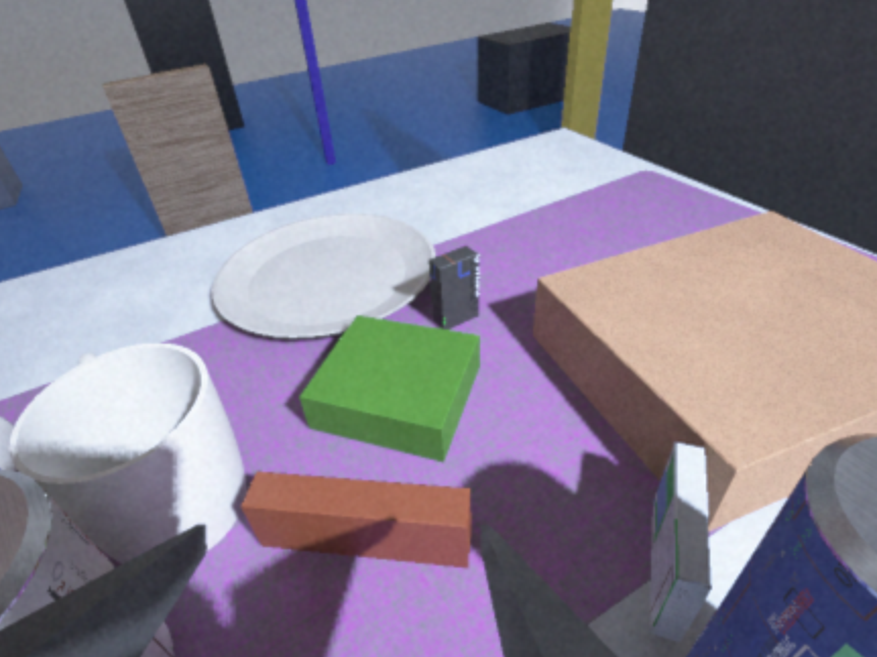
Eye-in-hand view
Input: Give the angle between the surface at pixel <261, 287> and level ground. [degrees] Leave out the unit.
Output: 0
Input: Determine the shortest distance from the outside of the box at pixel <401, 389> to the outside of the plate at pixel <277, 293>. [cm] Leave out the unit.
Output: 0.6
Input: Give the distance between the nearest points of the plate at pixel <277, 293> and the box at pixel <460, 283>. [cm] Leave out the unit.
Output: 1.9
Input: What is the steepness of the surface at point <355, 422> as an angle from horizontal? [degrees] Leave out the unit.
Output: 90
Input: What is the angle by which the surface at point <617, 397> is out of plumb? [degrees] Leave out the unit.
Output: 0
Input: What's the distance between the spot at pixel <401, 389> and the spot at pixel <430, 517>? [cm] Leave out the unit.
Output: 8.6
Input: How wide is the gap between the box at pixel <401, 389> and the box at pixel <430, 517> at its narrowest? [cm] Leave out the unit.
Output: 3.8
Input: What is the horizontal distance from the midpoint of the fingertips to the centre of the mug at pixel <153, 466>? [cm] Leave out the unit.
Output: 13.6
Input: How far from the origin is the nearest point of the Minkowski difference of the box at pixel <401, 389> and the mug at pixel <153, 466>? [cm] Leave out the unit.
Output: 4.0
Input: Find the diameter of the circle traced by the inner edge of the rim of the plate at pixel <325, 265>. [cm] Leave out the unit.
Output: 18.0
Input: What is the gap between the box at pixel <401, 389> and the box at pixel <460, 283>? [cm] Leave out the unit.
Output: 3.0
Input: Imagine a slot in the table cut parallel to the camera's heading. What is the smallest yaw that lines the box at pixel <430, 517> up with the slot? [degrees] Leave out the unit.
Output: 81
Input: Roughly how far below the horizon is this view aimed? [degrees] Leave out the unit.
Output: 39
